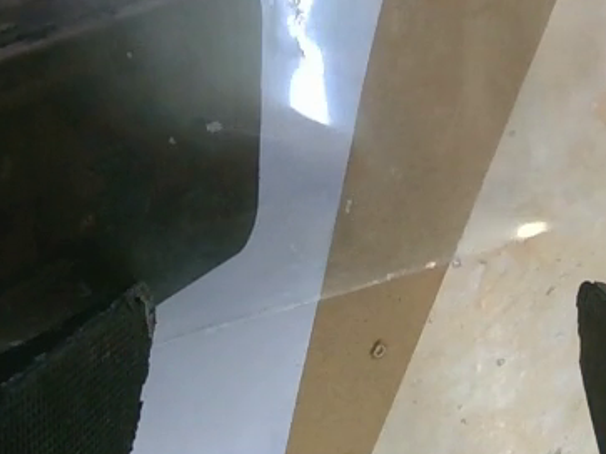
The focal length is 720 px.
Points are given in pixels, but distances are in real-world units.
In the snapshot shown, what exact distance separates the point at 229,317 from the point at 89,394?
0.192 ft

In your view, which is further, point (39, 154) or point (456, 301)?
point (456, 301)

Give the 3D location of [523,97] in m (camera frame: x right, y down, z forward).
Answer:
(0.064, -0.037, 0.204)

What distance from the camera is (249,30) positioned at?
15.3 cm

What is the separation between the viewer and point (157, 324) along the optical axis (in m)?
0.165

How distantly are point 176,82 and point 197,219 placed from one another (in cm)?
3.0

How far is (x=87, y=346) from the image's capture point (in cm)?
11.7

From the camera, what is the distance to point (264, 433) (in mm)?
190

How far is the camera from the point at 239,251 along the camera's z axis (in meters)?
0.169

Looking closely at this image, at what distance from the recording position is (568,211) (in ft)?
0.749

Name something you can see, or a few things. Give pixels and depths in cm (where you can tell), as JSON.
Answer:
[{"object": "board", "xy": [381, 359], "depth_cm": 20.2}, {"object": "clear glossy sheet", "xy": [431, 59]}]

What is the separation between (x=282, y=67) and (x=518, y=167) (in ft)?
0.287

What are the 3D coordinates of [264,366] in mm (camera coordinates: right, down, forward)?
(-9, 35, 184)

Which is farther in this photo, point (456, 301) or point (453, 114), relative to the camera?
point (456, 301)

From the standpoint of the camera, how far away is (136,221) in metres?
0.154

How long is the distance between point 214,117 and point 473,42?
0.242 ft

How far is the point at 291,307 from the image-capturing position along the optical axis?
0.594 feet

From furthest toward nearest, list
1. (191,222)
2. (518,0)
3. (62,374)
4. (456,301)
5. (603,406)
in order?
(456,301) > (518,0) > (191,222) > (603,406) > (62,374)
